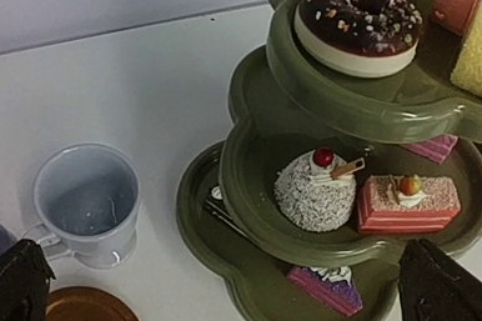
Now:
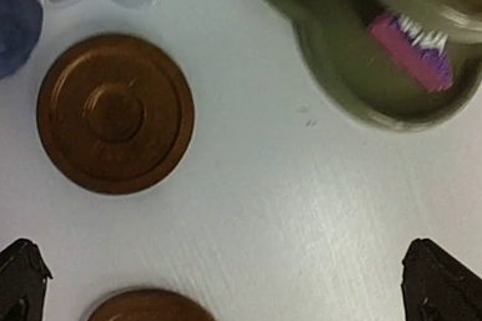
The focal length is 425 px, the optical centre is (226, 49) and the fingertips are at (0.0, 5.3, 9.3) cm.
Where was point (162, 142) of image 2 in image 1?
out of view
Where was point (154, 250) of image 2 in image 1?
out of view
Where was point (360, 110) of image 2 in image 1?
out of view
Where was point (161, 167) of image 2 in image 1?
out of view
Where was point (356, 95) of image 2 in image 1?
out of view
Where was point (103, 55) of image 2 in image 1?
[73, 302]
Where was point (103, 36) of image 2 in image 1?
[73, 288]
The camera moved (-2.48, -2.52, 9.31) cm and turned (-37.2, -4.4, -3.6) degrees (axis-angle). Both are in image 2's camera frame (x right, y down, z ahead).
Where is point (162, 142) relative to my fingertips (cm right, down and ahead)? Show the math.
Match in image 1: out of view, so can't triangulate
Estimated depth ≈ 27.7 cm
Right of the camera = (x - centre x) * depth / focal length = (162 - 226) * 27.7 / 425 = -4.2 cm
Down from the camera = (y - centre y) * depth / focal length = (142 - 49) * 27.7 / 425 = 6.1 cm
From the fingertips = (right, down, depth) - fingertips = (-4.2, 6.1, 27.7) - (0.0, 5.3, 9.3) = (-4.2, 0.8, 18.4) cm
Between the fingers? no
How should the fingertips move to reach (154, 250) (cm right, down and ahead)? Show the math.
Match in image 1: out of view, so can't triangulate
Estimated depth ≈ 27.0 cm
Right of the camera ≈ -5.0 cm
Down from the camera ≈ 13.9 cm
From the fingertips = (right, down, depth) - fingertips = (-5.0, 13.9, 27.0) - (0.0, 5.3, 9.3) = (-5.0, 8.6, 17.7) cm
Between the fingers? no
